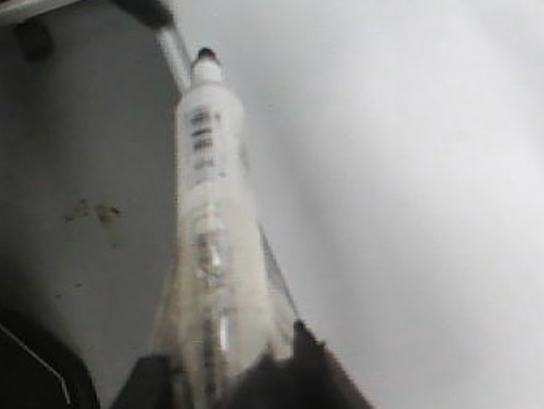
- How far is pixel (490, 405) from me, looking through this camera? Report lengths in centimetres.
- around 29.8 cm
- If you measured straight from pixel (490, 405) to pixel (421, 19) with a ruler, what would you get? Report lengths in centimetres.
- around 14.8 cm
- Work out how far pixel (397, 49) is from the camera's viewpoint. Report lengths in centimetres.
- around 31.7 cm
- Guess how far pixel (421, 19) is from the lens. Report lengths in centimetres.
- around 30.7 cm
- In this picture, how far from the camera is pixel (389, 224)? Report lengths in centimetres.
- around 32.8 cm
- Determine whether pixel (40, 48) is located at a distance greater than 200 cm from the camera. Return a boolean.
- false
